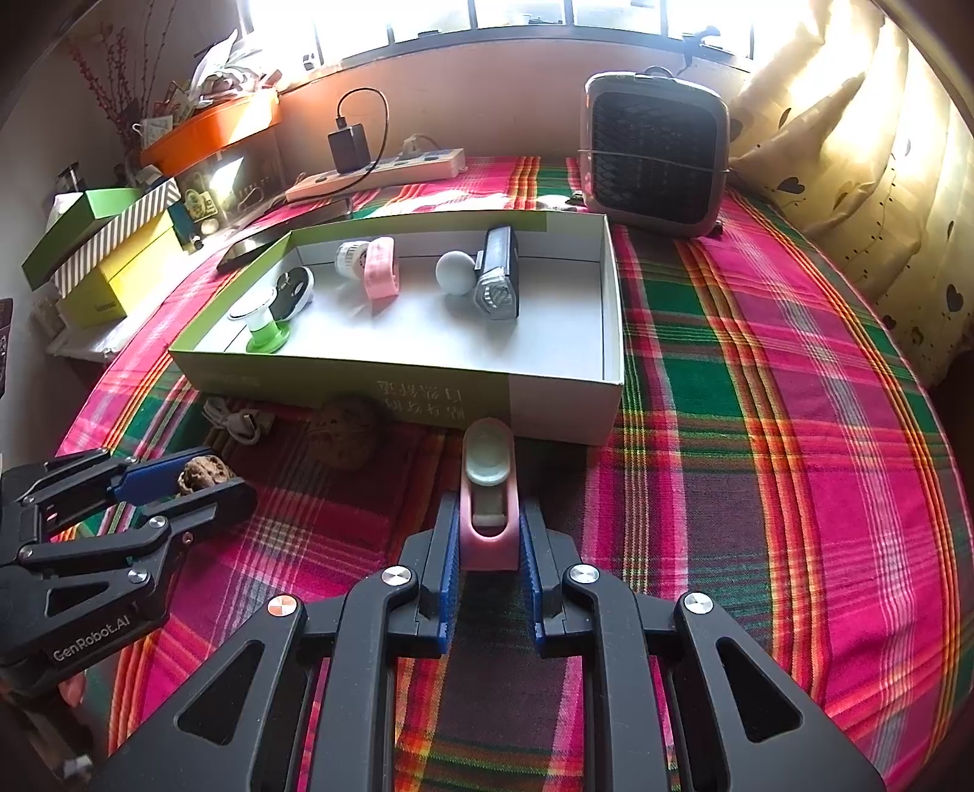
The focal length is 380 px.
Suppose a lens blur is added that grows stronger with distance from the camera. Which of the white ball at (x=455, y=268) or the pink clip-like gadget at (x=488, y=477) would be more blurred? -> the white ball
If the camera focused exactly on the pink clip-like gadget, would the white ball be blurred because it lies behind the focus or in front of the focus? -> behind the focus
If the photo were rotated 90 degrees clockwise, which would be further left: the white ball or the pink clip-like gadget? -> the pink clip-like gadget
